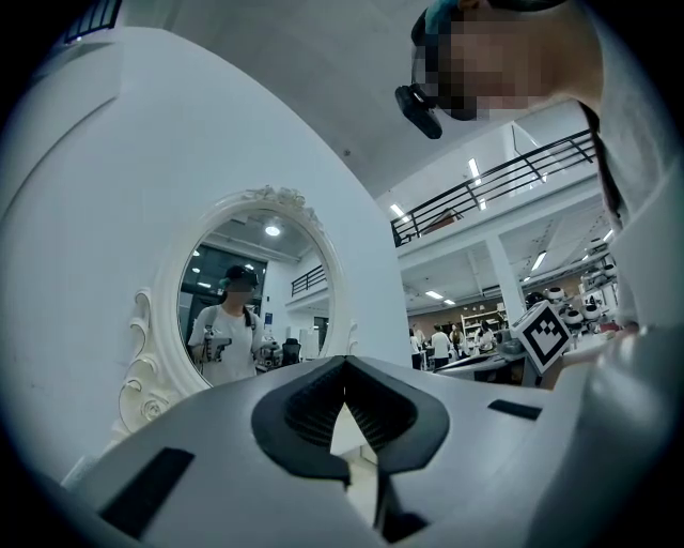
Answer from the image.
Measured from the camera, the spot at column 393, row 164 is 360 cm away.
Measured from the camera, the spot at column 409, row 168 is 363 cm away.
Checking the spot at column 391, row 392 against the spot at column 347, row 333, the one with less depth is the spot at column 391, row 392.
Judging by eye, the spot at column 350, row 145 is 327 cm from the camera.
Measured point to point, the spot at column 409, row 168 and the spot at column 393, row 164 are 45 cm apart.
